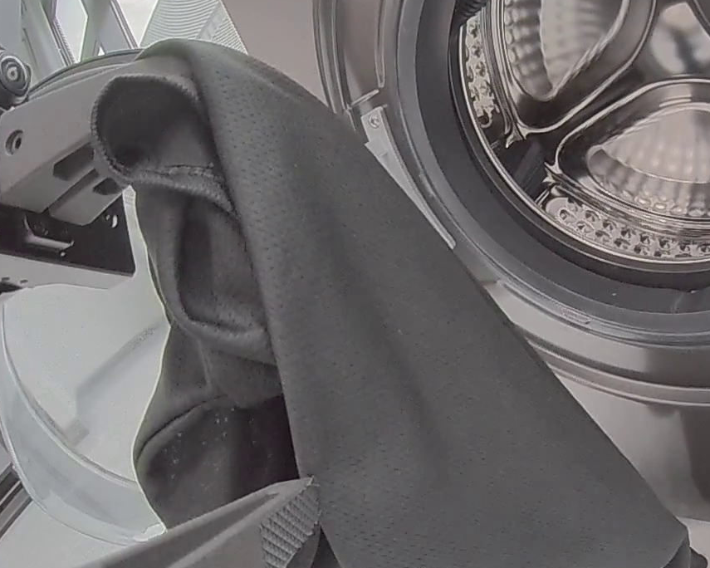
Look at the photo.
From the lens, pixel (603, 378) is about 0.32 metres away.
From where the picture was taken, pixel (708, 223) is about 0.38 metres away.
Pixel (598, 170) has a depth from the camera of 0.51 metres.
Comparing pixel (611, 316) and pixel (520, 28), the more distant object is pixel (520, 28).
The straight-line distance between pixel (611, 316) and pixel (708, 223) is 0.26 metres.
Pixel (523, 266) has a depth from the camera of 0.33 metres.
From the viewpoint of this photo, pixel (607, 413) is 0.34 metres away.
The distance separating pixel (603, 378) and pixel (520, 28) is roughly 0.44 metres.
